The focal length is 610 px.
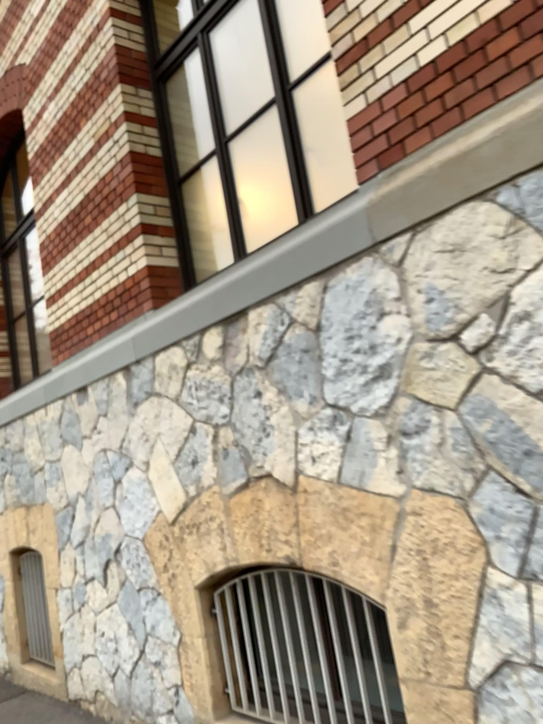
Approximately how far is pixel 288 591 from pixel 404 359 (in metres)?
1.33

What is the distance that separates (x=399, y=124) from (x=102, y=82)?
2811mm

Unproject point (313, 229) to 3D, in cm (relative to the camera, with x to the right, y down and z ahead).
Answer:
(19, -54, 261)

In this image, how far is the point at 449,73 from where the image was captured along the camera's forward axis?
2.16 m

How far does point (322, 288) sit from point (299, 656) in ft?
5.53

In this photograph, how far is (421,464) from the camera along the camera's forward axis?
2164 millimetres

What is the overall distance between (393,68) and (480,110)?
0.46 metres

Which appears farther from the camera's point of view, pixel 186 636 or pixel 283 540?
pixel 186 636

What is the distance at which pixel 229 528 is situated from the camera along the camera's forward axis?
305cm

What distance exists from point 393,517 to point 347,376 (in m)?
0.56

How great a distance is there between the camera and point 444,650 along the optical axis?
82.5 inches

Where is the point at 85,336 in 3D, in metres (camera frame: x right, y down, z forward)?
(-1.40, -0.13, 4.59)

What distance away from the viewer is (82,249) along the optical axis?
14.9ft

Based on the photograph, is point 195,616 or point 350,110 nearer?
point 350,110

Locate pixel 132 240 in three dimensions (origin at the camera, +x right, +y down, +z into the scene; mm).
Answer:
(-916, -760, 4055)

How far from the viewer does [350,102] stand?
2500mm

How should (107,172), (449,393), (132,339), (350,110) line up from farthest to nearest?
(107,172) > (132,339) > (350,110) > (449,393)

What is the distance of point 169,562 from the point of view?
3430mm

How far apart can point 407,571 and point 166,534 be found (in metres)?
1.68

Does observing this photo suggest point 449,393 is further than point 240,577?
No

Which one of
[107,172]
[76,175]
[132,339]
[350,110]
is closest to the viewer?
[350,110]

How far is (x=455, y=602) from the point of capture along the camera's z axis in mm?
2064

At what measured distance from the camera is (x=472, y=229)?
199 cm
